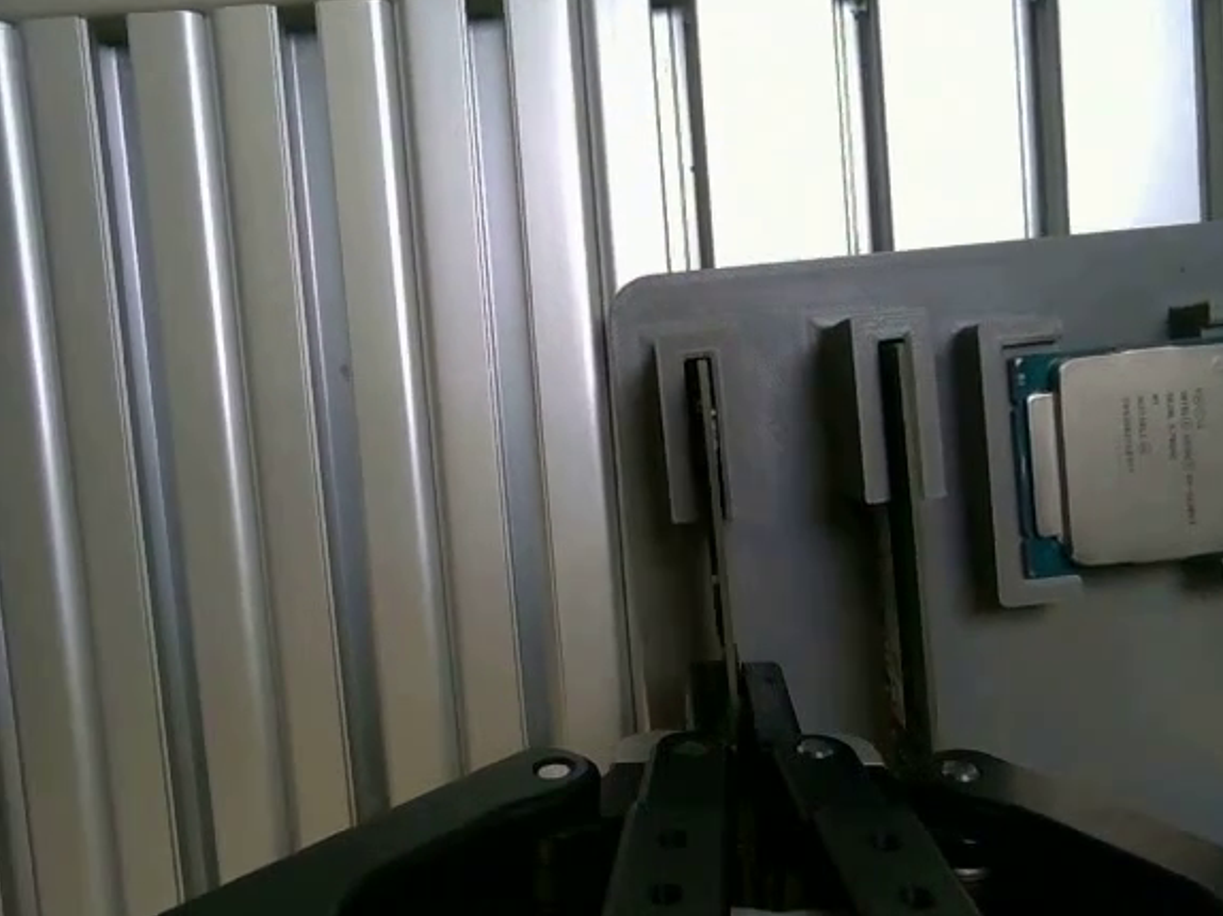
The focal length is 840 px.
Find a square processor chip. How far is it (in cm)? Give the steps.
Pixel: (1145, 444)
Edge pixels: (1135, 351), (1156, 561)
Size in the image = sqrt((1156 - 1135)^2 + (561 - 351)^2) = 211 px
True size ≈ 4.1 cm
Depth = focal length * true size / size in the image = 840 * 4.1 / 211 = 16.3 cm
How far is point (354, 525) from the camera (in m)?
0.18
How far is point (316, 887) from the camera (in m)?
0.08
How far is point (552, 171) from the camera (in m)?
0.18
